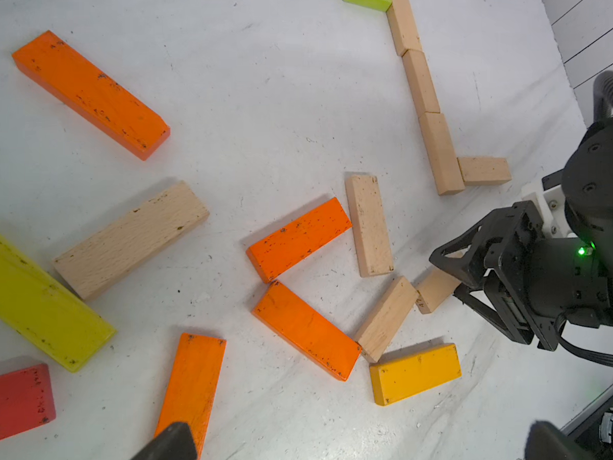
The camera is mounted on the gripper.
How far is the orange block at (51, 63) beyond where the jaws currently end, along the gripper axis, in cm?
18.3cm
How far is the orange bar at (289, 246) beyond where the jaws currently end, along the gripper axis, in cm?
17.9cm
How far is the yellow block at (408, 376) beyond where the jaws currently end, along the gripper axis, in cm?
15.4cm
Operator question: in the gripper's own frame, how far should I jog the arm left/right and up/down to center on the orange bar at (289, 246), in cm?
Left 4.7cm, then down 3.8cm
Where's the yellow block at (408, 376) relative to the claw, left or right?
Right
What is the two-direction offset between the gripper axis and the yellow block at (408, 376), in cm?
Right 5.2cm, then down 14.3cm
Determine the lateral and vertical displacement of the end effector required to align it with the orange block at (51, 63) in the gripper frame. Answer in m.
Left 0.192m, then up 0.084m
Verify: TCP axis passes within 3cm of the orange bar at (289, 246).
No
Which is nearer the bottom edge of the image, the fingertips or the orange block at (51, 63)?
The fingertips
